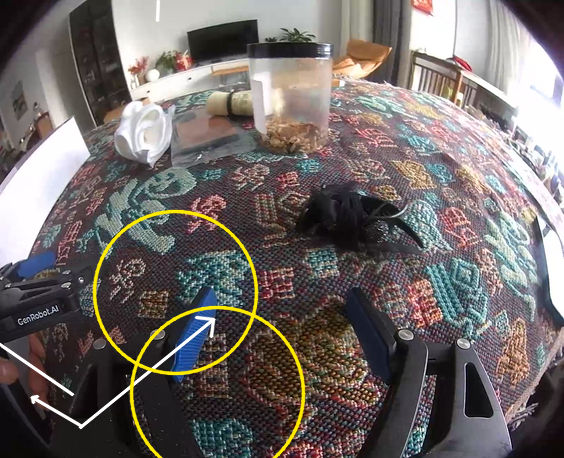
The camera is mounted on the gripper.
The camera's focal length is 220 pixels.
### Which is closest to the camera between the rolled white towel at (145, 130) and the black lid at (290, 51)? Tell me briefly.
I'd say the black lid.

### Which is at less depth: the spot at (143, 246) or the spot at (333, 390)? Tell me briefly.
Looks like the spot at (333, 390).

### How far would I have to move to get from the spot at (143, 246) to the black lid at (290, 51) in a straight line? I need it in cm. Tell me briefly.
Roughly 20 cm in a straight line.

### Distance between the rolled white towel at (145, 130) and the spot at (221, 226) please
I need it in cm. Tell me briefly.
Approximately 16 cm.

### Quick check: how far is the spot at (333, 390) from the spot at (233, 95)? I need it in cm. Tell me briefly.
It's about 34 cm.

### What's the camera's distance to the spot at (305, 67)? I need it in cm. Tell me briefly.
Estimated at 15 cm.

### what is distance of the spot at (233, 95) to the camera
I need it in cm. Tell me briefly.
Approximately 26 cm.

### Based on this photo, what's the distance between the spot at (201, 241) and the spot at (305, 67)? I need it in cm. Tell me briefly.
Somewhere around 17 cm.

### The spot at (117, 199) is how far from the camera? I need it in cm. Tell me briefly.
Roughly 19 cm.

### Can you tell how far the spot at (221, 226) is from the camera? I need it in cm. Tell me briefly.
16 cm.

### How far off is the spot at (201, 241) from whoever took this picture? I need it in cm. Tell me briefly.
It's about 15 cm away.

